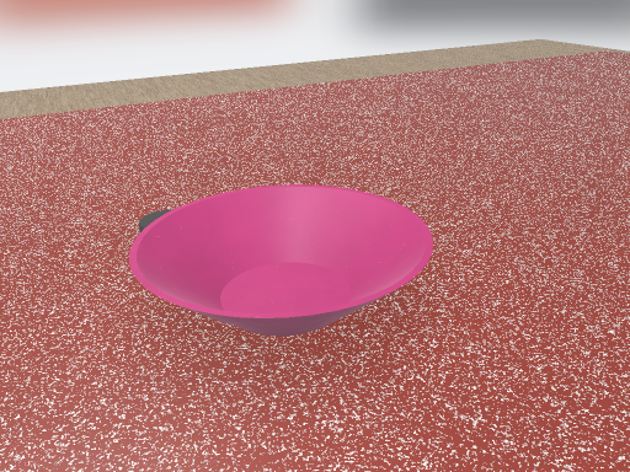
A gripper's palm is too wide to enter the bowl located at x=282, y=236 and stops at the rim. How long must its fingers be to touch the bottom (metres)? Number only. 0.032
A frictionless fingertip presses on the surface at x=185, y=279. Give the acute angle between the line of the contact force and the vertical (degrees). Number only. 42
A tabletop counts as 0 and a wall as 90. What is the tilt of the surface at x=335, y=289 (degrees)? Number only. 0
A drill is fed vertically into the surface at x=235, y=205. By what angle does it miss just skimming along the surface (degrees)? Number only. 47
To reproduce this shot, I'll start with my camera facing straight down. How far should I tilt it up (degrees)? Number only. 65
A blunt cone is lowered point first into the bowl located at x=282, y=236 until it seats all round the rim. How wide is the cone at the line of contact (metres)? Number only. 0.139
